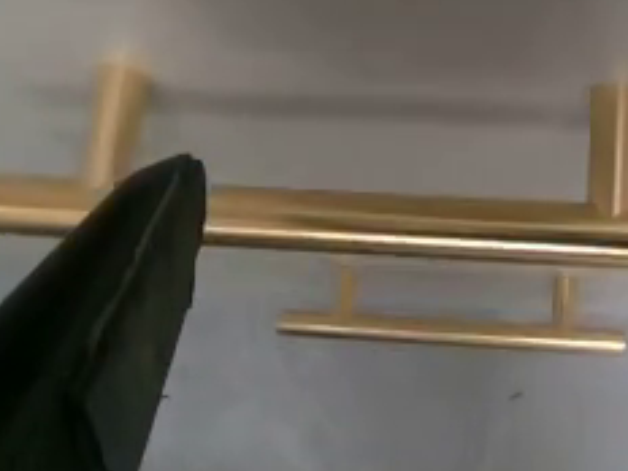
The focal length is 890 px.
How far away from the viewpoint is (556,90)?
6.68 inches

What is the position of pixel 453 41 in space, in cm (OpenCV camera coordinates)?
(2.5, -3.5, 15.7)

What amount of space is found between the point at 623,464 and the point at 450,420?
0.114 m

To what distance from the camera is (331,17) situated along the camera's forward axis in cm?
15.4

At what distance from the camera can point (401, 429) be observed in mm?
581

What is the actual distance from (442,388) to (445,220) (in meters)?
0.433

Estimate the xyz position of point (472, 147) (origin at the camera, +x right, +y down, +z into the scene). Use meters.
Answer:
(0.037, -0.021, 0.204)

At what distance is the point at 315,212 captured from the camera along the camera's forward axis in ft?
0.560

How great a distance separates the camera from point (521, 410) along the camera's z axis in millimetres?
565

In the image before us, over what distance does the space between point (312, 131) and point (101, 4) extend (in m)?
0.060

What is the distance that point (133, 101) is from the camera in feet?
0.619

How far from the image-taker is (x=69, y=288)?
102mm

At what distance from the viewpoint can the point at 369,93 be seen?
7.18 inches

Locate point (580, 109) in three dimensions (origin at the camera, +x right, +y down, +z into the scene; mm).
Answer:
(55, -26, 177)

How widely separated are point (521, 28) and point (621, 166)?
1.36 inches

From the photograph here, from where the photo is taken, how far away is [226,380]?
2.017ft
